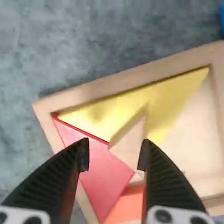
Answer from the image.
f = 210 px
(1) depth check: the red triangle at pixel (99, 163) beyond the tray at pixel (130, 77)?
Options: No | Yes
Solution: Yes
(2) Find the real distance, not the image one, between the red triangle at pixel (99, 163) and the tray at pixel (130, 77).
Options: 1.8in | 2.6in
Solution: 2.6in
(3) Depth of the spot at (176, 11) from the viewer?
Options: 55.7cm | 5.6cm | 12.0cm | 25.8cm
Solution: 12.0cm
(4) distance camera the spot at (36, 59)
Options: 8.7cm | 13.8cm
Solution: 13.8cm
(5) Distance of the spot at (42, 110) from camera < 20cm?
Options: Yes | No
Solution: Yes
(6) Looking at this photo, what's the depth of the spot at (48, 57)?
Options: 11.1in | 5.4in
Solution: 5.4in
